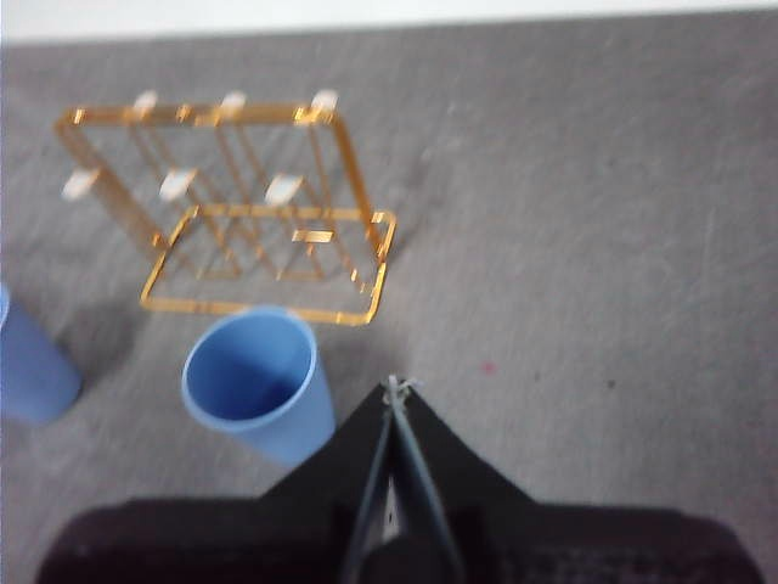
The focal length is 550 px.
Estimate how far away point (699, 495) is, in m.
0.354
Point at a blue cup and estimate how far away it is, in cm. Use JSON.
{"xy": [252, 380], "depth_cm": 39.9}
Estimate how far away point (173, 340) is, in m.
0.487
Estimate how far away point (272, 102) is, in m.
0.689
